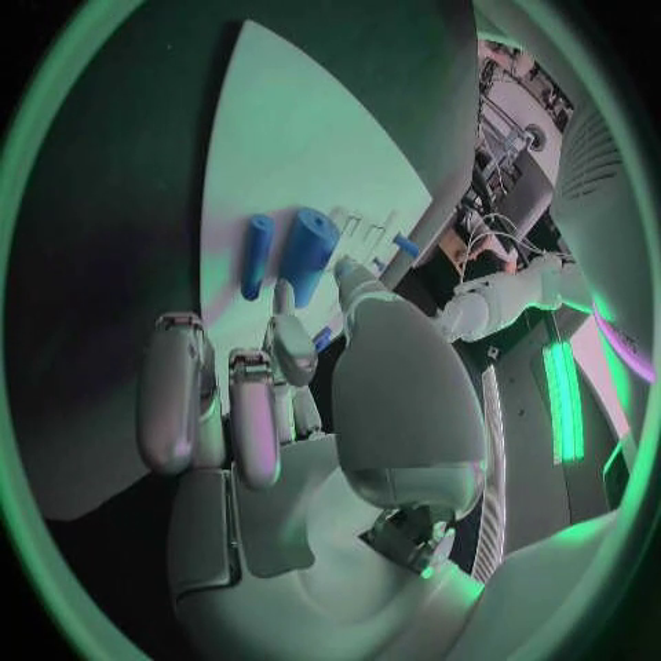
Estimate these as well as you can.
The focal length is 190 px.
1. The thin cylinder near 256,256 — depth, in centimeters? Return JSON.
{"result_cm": 10.1}
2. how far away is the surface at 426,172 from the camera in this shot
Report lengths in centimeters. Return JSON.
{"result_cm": 19.9}
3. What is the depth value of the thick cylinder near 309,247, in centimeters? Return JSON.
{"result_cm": 11.3}
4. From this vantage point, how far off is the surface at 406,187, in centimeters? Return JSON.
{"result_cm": 19.3}
